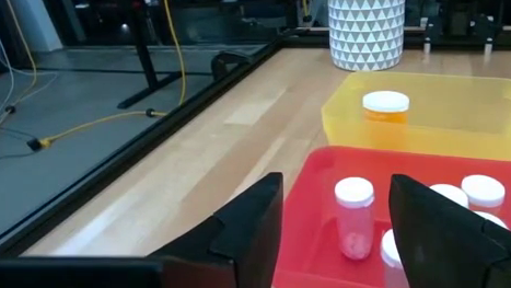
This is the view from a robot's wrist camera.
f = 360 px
The lateral shift required before the jaws line up with the red bin at column 433, row 166 is 8.5 cm right.
The red bin at column 433, row 166 has a depth from the camera of 26.6 cm.
